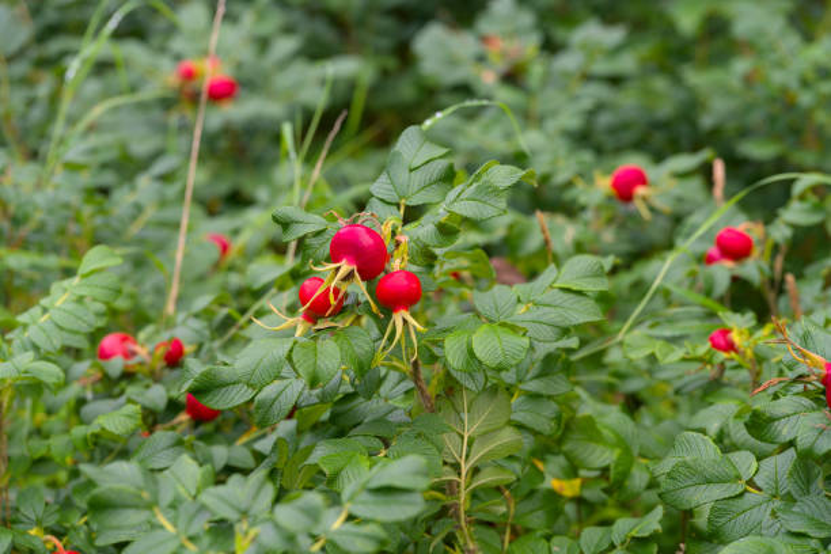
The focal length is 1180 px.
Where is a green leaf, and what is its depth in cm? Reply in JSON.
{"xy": [701, 482], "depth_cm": 57.1}
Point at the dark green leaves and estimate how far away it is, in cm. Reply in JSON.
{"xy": [485, 192], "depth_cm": 56.4}
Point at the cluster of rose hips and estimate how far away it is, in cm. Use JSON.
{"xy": [357, 269], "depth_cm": 55.6}
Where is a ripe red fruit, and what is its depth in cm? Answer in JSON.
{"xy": [399, 303], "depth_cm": 55.7}
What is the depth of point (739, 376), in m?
0.697
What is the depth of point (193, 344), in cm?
72.9
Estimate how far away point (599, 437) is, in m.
0.669
